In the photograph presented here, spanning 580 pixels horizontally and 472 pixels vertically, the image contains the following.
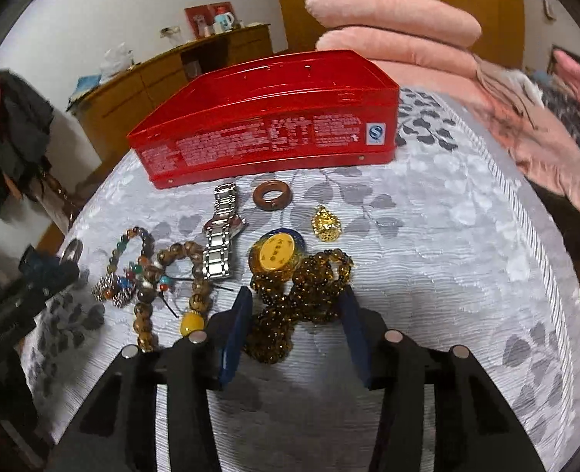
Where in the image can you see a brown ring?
[272, 195]

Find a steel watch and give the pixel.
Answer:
[221, 233]

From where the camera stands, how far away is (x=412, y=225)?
0.468ft

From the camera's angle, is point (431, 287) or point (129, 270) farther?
point (129, 270)

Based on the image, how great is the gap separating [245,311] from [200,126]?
146mm

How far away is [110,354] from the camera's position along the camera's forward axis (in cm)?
11.5

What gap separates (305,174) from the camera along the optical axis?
0.192m

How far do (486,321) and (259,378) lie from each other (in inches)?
5.10

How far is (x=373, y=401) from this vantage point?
8.6cm

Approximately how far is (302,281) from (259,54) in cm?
275.5

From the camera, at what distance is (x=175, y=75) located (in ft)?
4.238

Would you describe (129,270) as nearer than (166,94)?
Yes

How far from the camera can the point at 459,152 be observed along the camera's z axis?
18.4 cm

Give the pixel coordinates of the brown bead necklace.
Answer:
[295, 295]

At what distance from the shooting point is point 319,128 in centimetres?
16.5

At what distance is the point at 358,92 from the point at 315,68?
22.8 centimetres

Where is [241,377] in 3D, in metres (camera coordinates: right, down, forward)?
(-0.025, 0.072, 0.103)

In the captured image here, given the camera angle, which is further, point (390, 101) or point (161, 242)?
point (161, 242)

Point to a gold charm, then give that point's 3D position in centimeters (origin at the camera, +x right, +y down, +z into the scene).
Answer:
[326, 225], at (2.4, -0.6, 15.2)

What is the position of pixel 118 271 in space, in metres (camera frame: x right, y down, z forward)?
(-0.145, 0.030, 0.160)

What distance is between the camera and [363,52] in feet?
2.080
